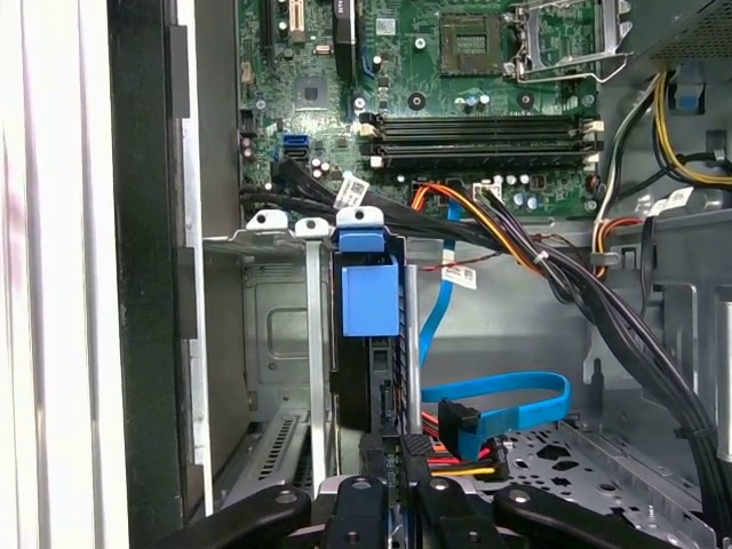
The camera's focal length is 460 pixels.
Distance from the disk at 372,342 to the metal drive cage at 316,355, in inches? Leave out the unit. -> 0.9
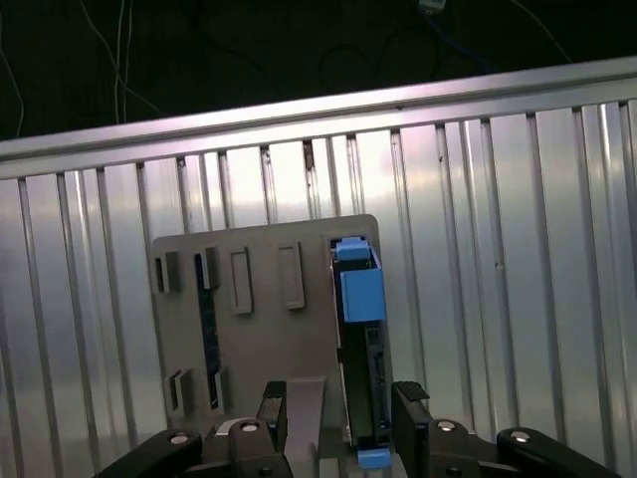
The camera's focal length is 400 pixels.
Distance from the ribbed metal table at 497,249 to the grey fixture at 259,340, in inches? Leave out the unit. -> 9.1
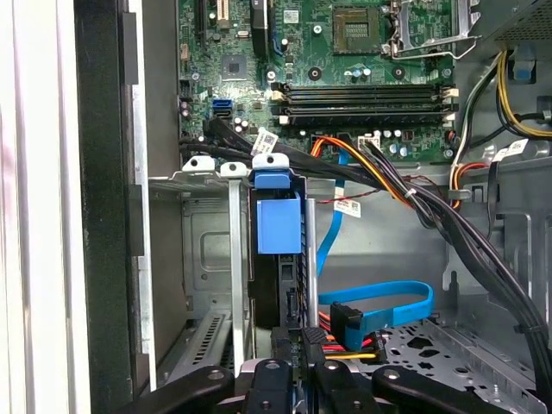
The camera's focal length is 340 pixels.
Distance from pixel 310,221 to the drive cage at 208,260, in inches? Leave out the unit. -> 6.6
